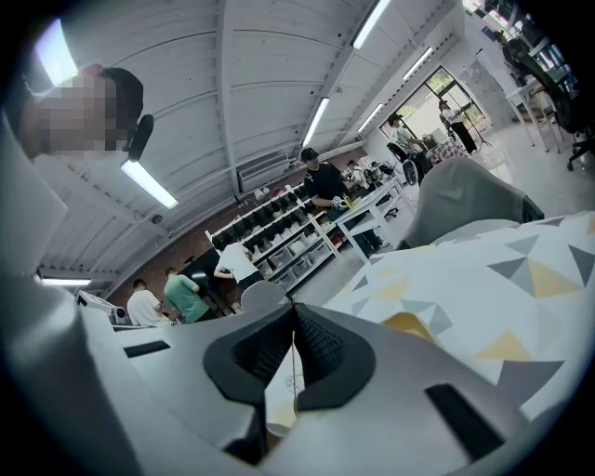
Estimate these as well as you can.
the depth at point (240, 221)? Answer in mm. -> 2687 millimeters.
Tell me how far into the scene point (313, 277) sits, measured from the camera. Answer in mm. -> 2747 millimeters.
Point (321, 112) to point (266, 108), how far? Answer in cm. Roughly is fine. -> 103 centimeters.
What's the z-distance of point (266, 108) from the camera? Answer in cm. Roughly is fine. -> 184 centimeters.
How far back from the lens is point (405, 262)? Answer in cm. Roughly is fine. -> 34 centimeters.
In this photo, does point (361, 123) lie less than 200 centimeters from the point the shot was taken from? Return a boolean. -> False
